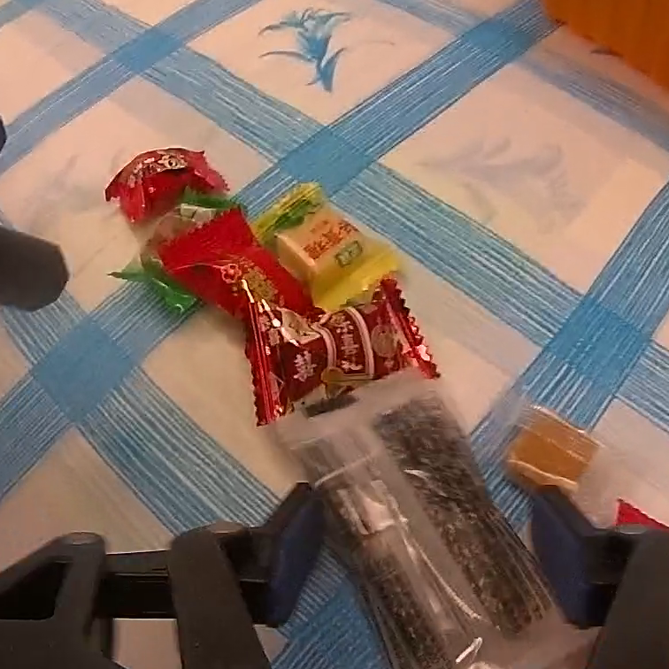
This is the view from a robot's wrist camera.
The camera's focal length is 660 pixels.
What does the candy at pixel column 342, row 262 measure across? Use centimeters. 2.4 cm
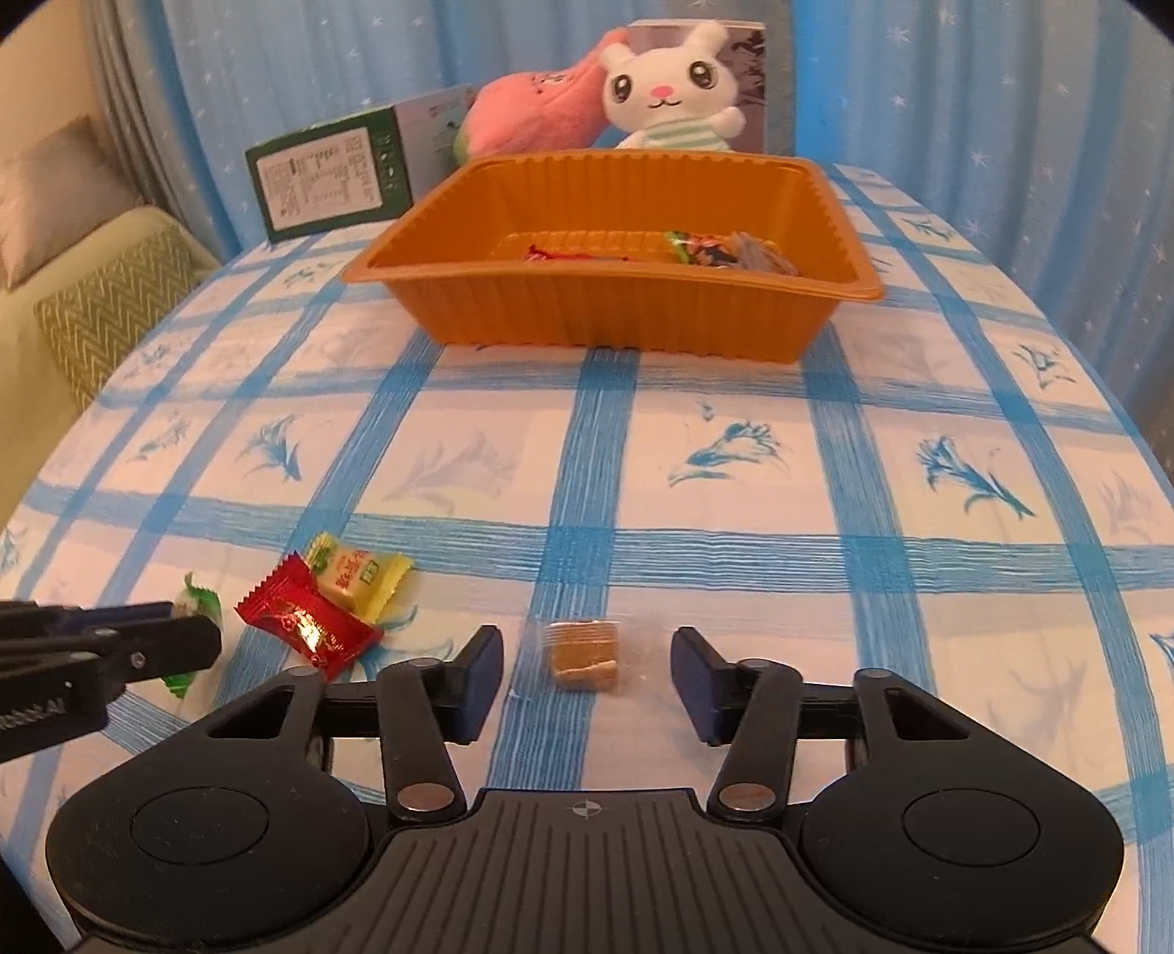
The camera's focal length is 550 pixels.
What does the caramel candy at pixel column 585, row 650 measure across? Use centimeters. 2.2 cm
